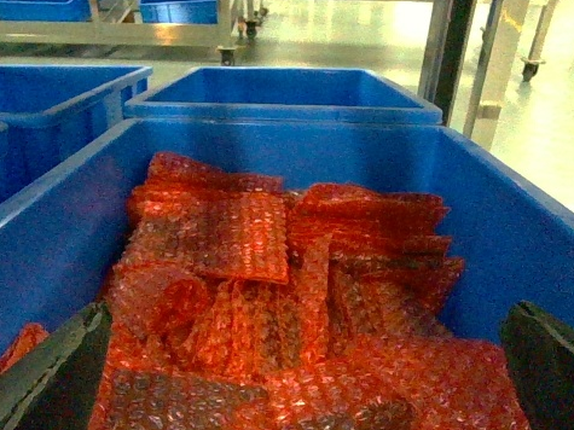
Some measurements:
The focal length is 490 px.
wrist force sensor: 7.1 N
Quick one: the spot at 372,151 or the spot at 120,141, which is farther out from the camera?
the spot at 372,151
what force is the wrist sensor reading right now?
the wrist sensor is reading 7.1 N.
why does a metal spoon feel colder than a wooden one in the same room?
metal conducts heat away from your hand faster than wood does.
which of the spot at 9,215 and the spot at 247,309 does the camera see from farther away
the spot at 247,309
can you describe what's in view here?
a big blue bin in front holds a pile of red bubble wrap pieces, with more blue bins behind it and to the left. dark gripper fingers poke in at both lower edges. in the background there are metal frames, some on casters, on a pale floor.
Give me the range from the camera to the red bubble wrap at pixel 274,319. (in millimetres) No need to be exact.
337 mm
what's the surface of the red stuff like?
it's covered in rows of small raised bubbles and looks shiny.
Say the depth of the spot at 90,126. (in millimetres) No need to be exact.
658 mm
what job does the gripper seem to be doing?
probably picking items out of a bin
